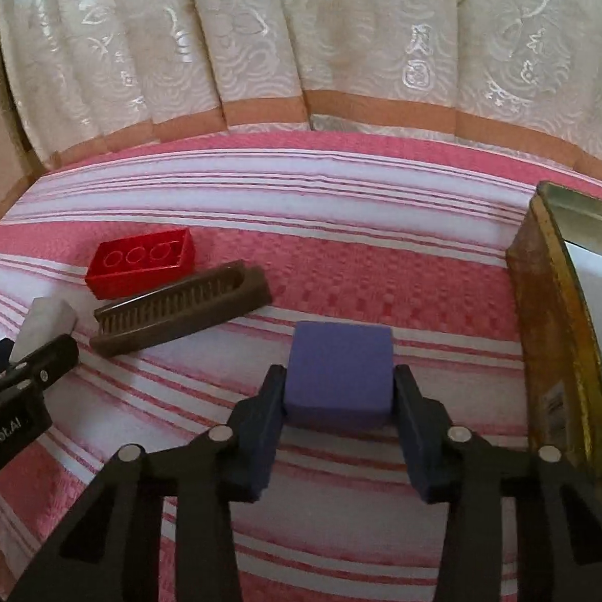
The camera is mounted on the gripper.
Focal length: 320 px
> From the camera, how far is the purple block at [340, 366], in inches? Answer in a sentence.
In this image, the depth of the purple block at [340, 366] is roughly 4.4 inches.
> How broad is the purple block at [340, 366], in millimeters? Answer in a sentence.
Edge to edge, the purple block at [340, 366] spans 38 millimeters.
